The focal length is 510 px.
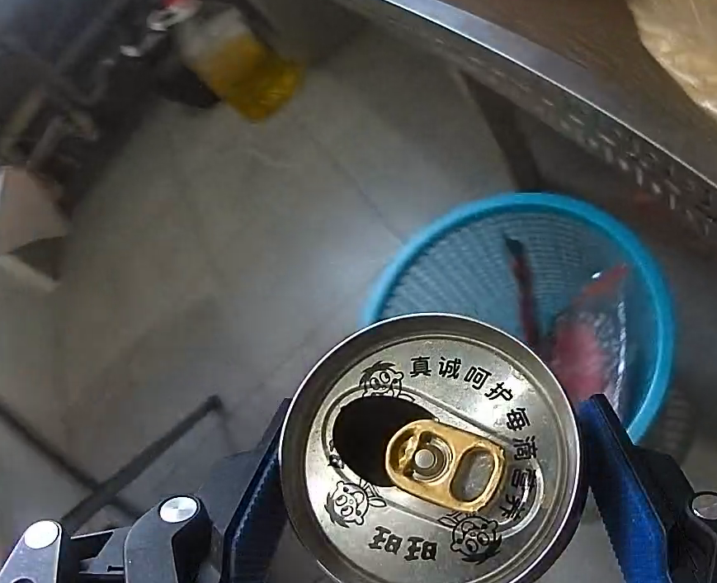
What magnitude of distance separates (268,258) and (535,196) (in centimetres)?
56.3

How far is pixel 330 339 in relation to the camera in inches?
28.87

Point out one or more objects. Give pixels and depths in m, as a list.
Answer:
- silver aluminium drink can [432, 463]: 0.091 m
- metal shelf [601, 104]: 0.239 m
- grey tiled floor [238, 269]: 0.903 m

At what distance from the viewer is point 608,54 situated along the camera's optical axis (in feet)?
0.81

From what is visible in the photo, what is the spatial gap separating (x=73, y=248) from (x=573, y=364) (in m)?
1.45

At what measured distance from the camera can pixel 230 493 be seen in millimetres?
86

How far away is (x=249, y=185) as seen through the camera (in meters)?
1.00

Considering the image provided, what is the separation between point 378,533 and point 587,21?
31.2 centimetres

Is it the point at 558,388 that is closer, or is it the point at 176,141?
the point at 558,388

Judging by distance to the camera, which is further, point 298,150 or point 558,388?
point 298,150

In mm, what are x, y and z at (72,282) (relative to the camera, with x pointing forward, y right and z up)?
(1273, -816, 23)

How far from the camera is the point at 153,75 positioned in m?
1.11

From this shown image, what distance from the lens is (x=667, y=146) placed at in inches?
8.29

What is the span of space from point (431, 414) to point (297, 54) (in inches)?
42.63

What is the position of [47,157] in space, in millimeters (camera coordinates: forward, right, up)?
(1499, -1114, 449)

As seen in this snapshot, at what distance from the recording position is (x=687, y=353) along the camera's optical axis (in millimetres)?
466

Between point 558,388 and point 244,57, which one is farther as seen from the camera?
point 244,57

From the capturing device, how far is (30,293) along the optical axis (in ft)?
4.21
